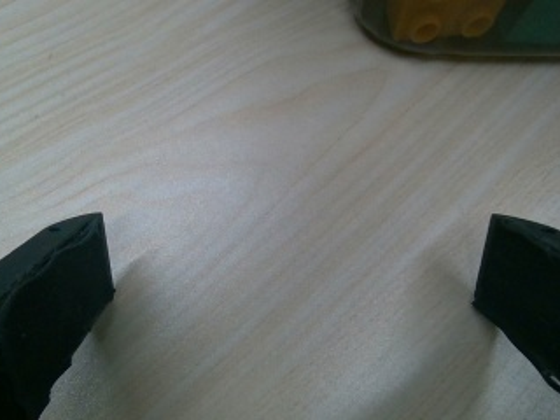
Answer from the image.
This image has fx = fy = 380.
From where this photo was taken, how far away is point (161, 219)?
(A) 33.1 centimetres (B) 15.3 centimetres (C) 22.5 centimetres (D) 10.4 centimetres
-> D
What distance is point (398, 377) from the camera at?
(A) 12.8 centimetres (B) 8.9 centimetres
-> B
Report the depth value at point (429, 377).
(A) 4.7 centimetres (B) 8.9 centimetres
-> B
